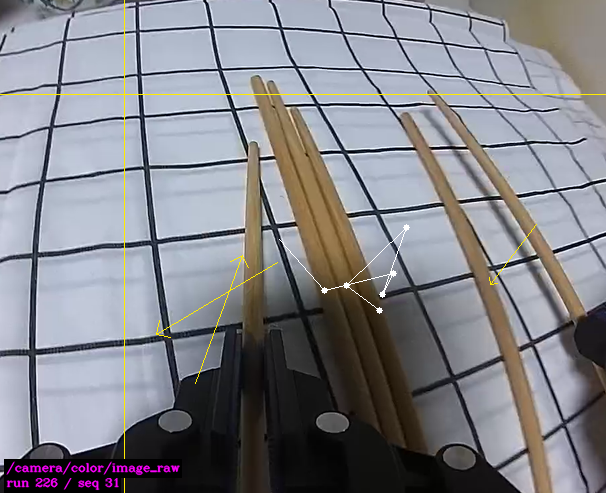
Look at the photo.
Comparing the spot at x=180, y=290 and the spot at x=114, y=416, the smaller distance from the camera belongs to the spot at x=114, y=416.
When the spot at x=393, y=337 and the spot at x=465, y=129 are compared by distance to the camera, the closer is the spot at x=393, y=337.
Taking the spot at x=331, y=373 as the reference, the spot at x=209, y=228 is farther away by 1 inch.
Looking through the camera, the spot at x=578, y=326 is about 6 inches away.
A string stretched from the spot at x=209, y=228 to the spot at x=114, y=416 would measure 3 inches.
